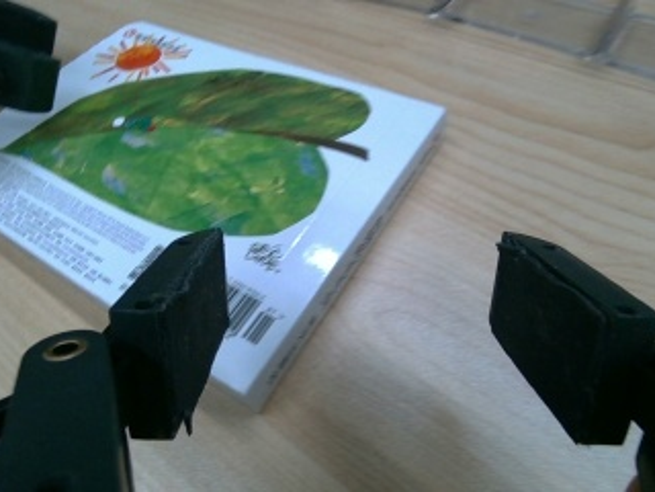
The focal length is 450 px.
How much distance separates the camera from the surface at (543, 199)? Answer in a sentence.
It's about 6.4 inches away.
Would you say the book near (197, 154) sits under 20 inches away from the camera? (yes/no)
yes
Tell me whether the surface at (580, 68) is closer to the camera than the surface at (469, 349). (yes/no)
no
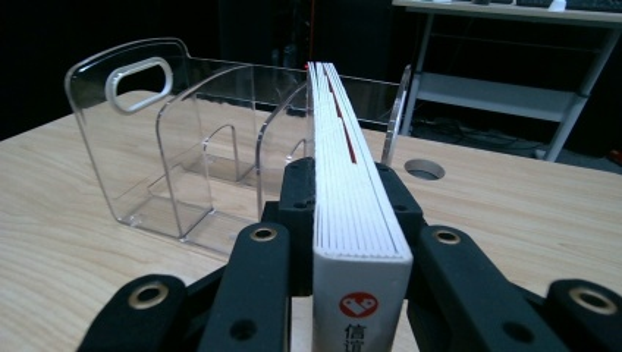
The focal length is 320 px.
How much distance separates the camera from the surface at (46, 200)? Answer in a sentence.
It's about 13.0 inches away.
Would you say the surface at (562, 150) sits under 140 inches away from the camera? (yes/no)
yes
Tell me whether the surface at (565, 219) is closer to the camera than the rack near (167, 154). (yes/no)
no
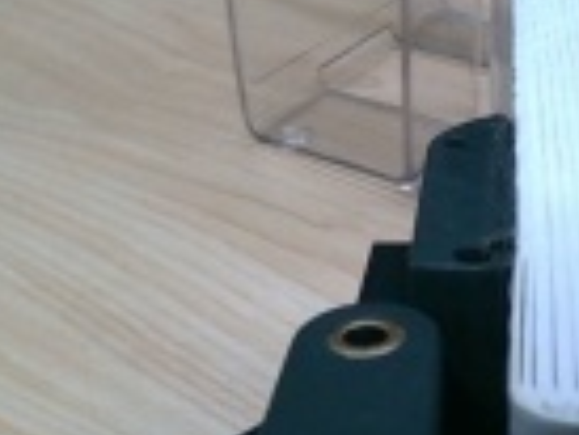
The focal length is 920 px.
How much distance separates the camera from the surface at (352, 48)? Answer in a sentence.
It's about 16.1 inches away.
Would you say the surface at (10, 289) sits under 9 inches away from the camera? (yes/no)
no
